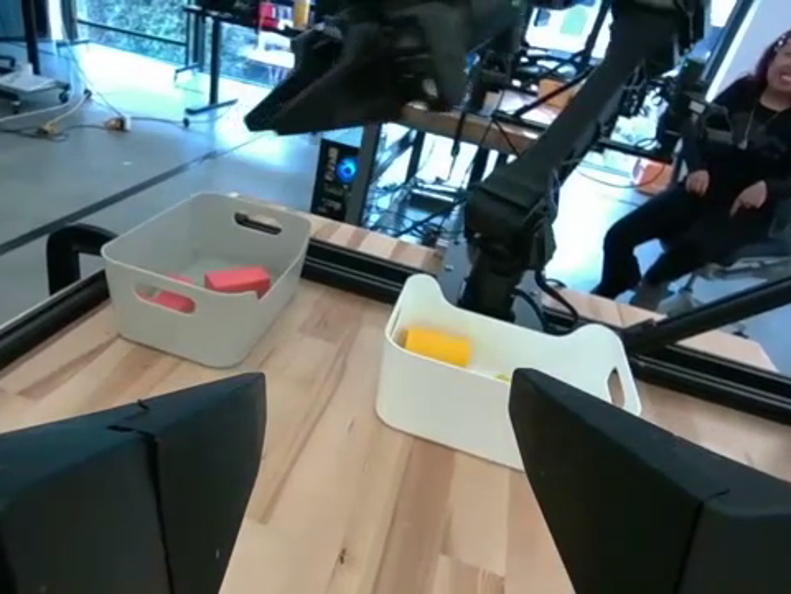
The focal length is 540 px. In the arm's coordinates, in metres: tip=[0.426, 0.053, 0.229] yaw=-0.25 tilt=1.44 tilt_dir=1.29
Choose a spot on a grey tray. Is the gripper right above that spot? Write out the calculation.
Grey tray: at (219, 322)
Spot straight below the gripper: below the image
Error right in the image ≈ -0.081 m
Error up in the image ≈ 0.303 m
Image right, in the arm's axes = (cos(yaw), sin(yaw)) = (cos(-0.25), sin(-0.25)) = (0.969, -0.247)
Image up, in the arm's axes = (-sin(yaw), cos(yaw)) = (0.247, 0.969)
Move = error right · image right + error up · image up = -0.081 · (0.969, -0.247) + 0.303 · (0.247, 0.969) = (-0.004, 0.314) m
Goal = tip + move = (0.426, 0.053) + (-0.004, 0.314) = (0.422, 0.367) m
Distance to move = √((-0.004)² + 0.314²) = 0.314 m
Lined up (within 0.02 m)? 0.314 ≥ 0.02, so no
